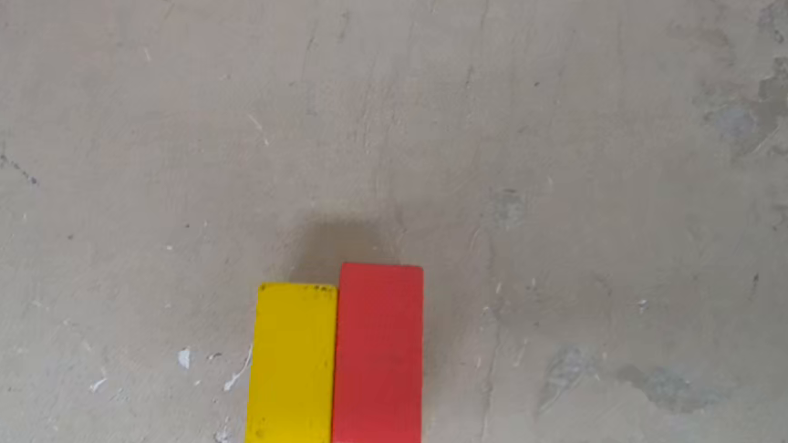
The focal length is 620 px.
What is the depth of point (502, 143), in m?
0.278
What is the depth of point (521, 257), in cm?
26.3
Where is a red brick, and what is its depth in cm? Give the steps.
Pixel: (378, 355)
Edges: (335, 359), (423, 361)
Size in pixels = sqrt((423 - 335)^2 + (361 - 359)^2) = 88 px
Actual size ≈ 3.0 cm
Depth = focal length * actual size / size in pixels = 620 * 3.0 / 88 = 21.1 cm
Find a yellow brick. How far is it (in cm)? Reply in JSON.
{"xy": [291, 376], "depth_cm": 20.8}
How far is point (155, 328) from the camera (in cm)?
26.1
